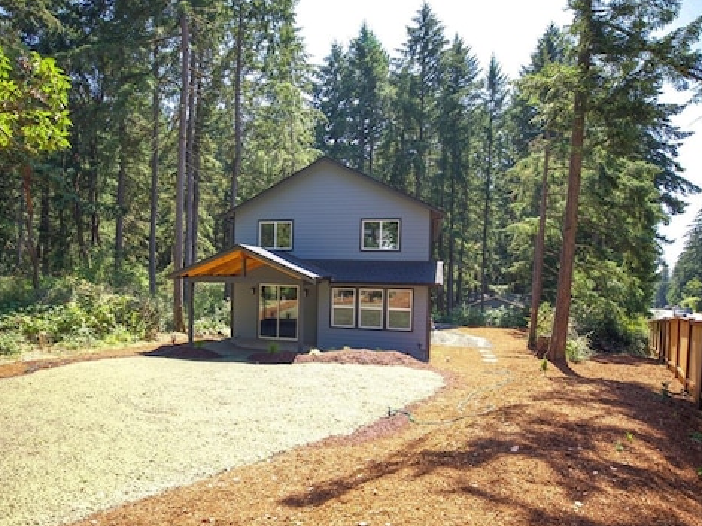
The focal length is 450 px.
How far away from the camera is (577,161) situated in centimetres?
1303

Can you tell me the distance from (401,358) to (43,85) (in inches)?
446

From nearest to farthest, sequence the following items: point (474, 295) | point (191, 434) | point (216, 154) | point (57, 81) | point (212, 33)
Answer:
point (57, 81) → point (191, 434) → point (212, 33) → point (216, 154) → point (474, 295)

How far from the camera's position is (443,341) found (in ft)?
65.0

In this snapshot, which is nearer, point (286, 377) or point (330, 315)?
point (286, 377)

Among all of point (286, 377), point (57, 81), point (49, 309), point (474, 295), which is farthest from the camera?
point (474, 295)

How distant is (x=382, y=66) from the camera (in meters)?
34.9

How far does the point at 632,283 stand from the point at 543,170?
5687mm

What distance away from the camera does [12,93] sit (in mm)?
3266

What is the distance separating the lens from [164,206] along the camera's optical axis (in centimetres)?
2831

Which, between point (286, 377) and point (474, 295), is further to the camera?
point (474, 295)

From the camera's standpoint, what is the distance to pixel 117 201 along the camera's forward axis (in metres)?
24.2

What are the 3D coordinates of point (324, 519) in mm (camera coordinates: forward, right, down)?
(3503, -223, 2045)

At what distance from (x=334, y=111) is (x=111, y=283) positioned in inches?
912

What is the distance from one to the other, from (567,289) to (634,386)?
3664 millimetres

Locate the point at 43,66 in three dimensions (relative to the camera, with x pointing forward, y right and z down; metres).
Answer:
(3.37, -2.43, -1.56)

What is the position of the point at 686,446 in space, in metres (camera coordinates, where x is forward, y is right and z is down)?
(5.79, 3.97, 2.21)

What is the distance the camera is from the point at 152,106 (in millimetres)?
20473

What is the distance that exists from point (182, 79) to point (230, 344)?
33.0ft

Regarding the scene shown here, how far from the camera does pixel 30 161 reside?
16.9 meters

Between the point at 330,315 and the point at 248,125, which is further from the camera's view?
the point at 248,125

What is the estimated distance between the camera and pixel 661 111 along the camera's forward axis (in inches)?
459

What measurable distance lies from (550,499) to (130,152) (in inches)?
910
